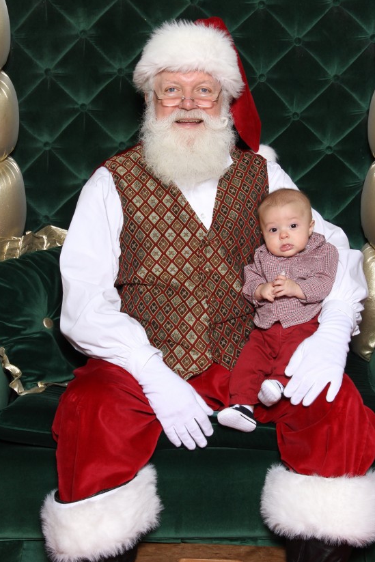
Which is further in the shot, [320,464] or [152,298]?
[152,298]

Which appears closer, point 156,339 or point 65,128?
point 156,339

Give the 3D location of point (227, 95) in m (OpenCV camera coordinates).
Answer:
(0.13, -0.62, 2.55)

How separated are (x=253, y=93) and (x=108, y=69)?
0.56 metres

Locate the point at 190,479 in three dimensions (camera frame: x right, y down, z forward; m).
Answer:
(0.01, 0.55, 2.09)

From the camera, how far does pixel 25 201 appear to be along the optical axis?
114 inches

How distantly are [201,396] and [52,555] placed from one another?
0.62 meters

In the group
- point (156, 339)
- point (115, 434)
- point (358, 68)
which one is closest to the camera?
point (115, 434)

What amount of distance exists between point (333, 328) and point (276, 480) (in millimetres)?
466

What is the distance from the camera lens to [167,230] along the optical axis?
235cm

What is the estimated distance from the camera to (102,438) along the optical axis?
1935mm

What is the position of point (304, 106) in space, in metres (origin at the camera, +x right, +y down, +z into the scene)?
(0.45, -0.67, 2.90)

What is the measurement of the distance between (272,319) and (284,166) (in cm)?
87

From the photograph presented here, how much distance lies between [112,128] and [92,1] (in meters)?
0.47

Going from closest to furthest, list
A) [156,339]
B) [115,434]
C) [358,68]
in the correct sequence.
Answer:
[115,434] → [156,339] → [358,68]

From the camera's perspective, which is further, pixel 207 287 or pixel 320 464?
pixel 207 287

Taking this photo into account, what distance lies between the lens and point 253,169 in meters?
2.53

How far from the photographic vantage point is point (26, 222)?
9.79 ft

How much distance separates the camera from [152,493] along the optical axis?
199cm

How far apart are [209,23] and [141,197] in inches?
27.5

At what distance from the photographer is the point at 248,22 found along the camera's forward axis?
9.42 feet

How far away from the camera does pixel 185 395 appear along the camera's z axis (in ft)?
6.75

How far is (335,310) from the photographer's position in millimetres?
2238
